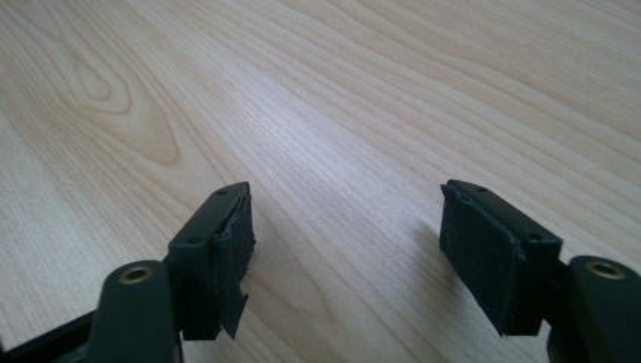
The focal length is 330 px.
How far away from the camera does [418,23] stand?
0.17 m

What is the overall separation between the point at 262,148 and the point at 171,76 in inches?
2.47

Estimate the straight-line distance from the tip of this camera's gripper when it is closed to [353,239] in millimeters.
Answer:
14

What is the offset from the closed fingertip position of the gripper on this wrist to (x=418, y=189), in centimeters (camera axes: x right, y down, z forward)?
(2.8, -0.3, 1.0)

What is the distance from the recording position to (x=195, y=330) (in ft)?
0.22

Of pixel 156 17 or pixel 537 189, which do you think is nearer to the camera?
pixel 537 189

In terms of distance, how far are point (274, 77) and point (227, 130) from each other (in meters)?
0.04

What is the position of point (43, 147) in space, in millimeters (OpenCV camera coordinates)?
(-113, -14, 133)

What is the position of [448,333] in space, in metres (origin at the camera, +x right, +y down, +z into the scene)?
(0.038, 0.046, 0.098)

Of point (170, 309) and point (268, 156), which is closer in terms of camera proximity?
point (170, 309)

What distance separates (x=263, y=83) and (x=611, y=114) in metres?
0.15

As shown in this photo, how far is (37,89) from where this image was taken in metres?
0.15

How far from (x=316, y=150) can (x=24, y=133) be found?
0.12m

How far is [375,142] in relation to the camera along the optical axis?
13.3 centimetres

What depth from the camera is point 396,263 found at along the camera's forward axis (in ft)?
0.36

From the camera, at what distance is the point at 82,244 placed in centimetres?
11.2

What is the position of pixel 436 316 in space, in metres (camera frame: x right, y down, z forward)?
(0.036, 0.042, 0.100)

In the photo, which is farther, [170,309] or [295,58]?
[295,58]

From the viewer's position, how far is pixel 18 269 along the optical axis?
10.8 cm

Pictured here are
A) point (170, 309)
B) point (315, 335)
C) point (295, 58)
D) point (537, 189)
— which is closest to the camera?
point (170, 309)

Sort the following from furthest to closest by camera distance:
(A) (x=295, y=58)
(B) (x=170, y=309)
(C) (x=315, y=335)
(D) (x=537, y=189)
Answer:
(A) (x=295, y=58) > (D) (x=537, y=189) > (C) (x=315, y=335) > (B) (x=170, y=309)

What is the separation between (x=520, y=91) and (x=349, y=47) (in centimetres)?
8.1

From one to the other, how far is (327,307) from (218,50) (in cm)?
13.1

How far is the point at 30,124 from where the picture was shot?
0.456ft

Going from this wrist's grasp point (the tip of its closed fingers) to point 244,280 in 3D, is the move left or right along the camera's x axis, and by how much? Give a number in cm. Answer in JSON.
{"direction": "left", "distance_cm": 3.3}

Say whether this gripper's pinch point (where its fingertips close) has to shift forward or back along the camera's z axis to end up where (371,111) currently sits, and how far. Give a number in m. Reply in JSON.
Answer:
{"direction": "forward", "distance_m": 0.029}

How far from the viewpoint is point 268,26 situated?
0.564 ft
